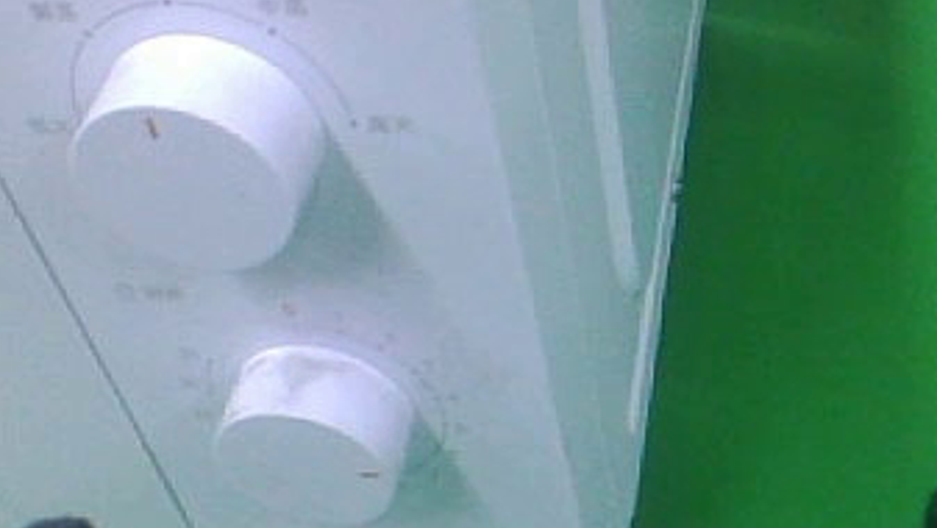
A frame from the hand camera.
### Please report the distance between the lens and the microwave.
(a) 0.211 m
(b) 0.098 m
a

### Could you tell me the width of the round button seen at <196, 151>?
(a) 0.139 m
(b) 0.054 m
(c) 0.034 m
(d) 0.087 m
c

